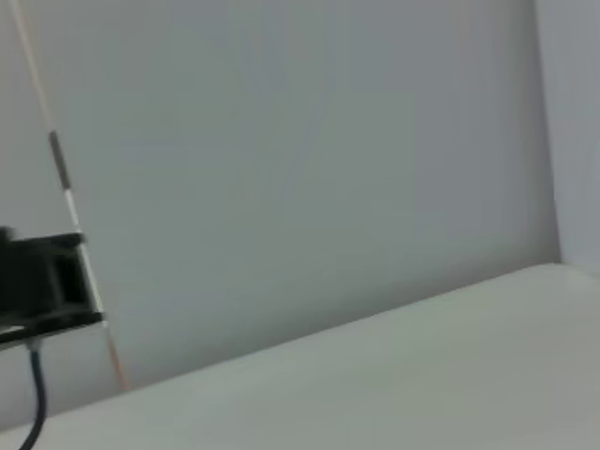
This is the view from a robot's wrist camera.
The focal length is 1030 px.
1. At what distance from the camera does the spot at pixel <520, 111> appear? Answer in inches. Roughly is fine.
36
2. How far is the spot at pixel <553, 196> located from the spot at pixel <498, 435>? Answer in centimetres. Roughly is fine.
34
